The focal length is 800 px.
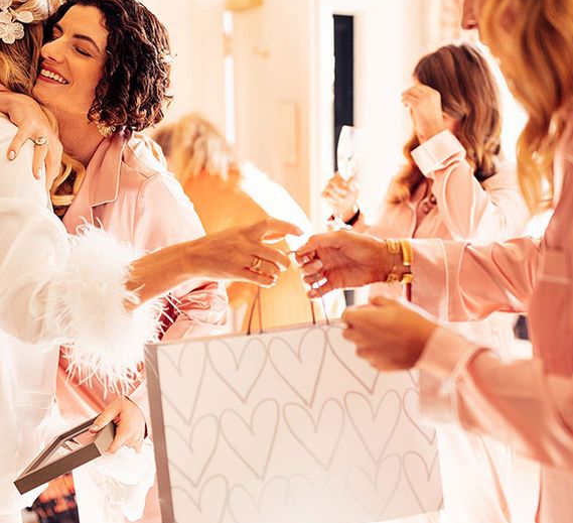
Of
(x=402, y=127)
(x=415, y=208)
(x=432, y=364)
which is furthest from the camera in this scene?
(x=402, y=127)

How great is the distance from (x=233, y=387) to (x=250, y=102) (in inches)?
110

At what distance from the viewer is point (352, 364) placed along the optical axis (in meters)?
1.26

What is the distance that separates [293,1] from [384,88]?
3.09ft

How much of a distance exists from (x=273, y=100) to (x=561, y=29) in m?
2.75

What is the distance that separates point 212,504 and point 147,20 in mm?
1056

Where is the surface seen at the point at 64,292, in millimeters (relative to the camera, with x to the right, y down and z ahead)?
(-343, 48, 1223)

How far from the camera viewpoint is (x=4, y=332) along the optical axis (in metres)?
1.36

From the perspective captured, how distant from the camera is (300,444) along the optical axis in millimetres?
1223

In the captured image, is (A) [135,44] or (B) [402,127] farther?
(B) [402,127]

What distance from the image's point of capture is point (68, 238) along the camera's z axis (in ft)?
4.65

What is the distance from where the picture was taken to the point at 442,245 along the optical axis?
5.08 feet

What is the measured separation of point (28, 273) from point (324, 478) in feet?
1.83

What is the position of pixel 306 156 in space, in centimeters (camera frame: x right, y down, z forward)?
(9, -47, 358)

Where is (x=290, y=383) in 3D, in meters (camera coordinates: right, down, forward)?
(0.01, 0.19, 1.22)

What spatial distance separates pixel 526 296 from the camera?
1511 mm

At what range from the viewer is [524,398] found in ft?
3.16

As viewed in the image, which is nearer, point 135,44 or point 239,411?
point 239,411

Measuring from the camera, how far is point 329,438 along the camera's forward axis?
124cm

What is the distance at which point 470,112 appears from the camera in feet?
8.74

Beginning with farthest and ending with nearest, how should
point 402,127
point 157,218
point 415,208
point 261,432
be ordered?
point 402,127 → point 415,208 → point 157,218 → point 261,432

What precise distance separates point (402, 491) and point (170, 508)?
38cm

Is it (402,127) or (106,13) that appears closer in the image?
(106,13)
